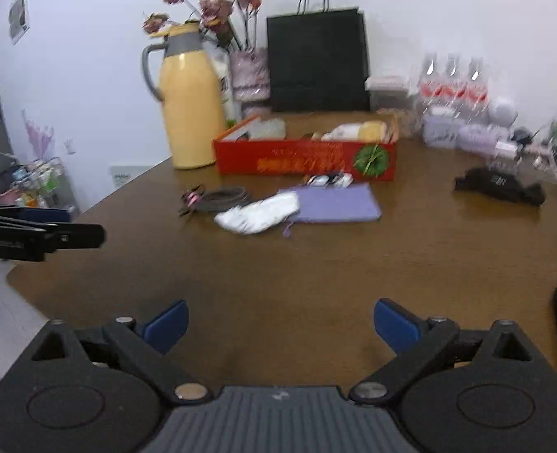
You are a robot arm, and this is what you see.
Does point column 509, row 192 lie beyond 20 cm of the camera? Yes
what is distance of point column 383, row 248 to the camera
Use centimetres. About 32.8 cm
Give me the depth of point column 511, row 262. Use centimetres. About 27.2 cm
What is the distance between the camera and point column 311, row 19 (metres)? About 0.603 m
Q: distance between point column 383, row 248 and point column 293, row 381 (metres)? About 0.185 m
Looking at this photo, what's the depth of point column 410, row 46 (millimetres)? About 624 mm
